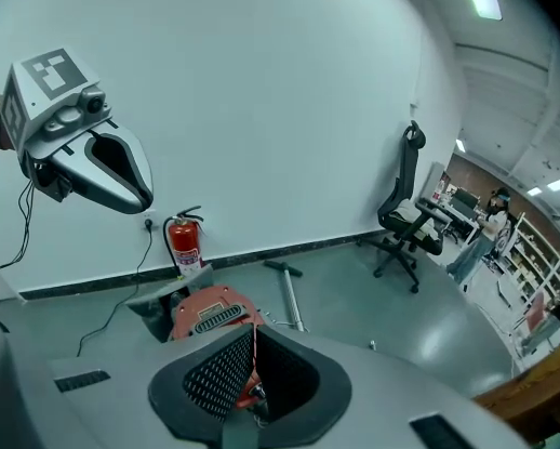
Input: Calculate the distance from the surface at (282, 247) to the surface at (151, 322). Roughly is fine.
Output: 35 inches
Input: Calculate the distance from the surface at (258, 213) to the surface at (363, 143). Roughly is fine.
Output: 32 inches
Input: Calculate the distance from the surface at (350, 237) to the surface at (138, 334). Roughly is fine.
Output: 69 inches
